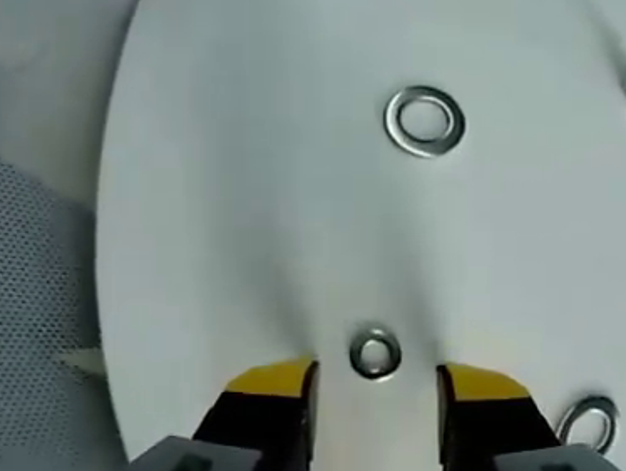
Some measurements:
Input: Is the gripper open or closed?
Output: Open
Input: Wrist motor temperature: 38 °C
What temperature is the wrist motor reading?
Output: The wrist motor is reading 38 °C.
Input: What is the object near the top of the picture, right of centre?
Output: A metal ring, like a washer
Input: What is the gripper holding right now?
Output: The gripper doesn't appear to be holding anything.
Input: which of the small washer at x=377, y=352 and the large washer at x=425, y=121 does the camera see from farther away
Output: large washer
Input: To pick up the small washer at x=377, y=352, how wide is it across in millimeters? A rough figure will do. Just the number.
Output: 19
